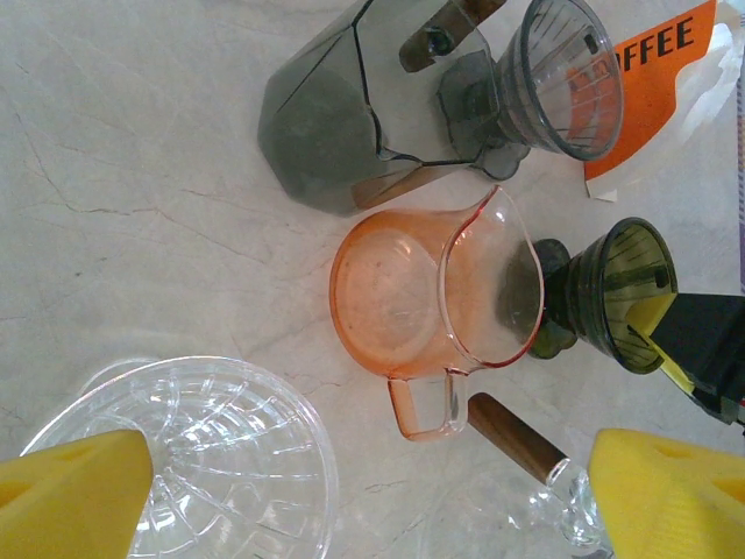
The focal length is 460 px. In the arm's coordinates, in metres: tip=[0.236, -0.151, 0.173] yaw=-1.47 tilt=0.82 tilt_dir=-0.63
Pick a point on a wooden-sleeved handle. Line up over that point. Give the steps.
Wooden-sleeved handle: pixel (492, 419)
Where the gripper would land: (179, 386)
Gap right in the image ≈ 0.163 m
Gap up in the image ≈ -0.025 m
Image right, in the arm's axes = (cos(yaw), sin(yaw)) = (cos(-1.47), sin(-1.47)) = (0.101, -0.995)
Image up, in the arm's axes = (-sin(yaw), cos(yaw)) = (0.995, 0.101)
Move = gap right * image right + gap up * image up = 0.163 * (0.101, -0.995) + (-0.025) * (0.995, 0.101) = (-0.008, -0.165) m
Target = tip + move = (0.236, -0.151) + (-0.008, -0.165) = (0.228, -0.316) m
Length of the move = sqrt((-0.008)^2 + (-0.165)^2) = 0.165 m
Lined up before moving (within 0.02 m)? 0.165 >= 0.02, so no
